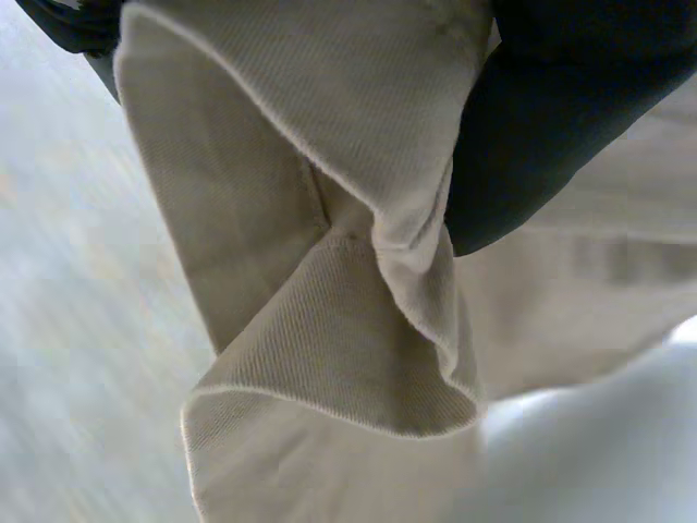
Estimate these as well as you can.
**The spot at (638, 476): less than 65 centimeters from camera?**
yes

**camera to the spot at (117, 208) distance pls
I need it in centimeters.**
53 centimeters

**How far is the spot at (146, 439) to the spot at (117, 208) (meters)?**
0.29 meters

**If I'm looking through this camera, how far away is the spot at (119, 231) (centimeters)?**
53 centimeters

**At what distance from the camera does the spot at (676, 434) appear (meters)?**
0.36 meters

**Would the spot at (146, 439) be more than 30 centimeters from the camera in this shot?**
yes

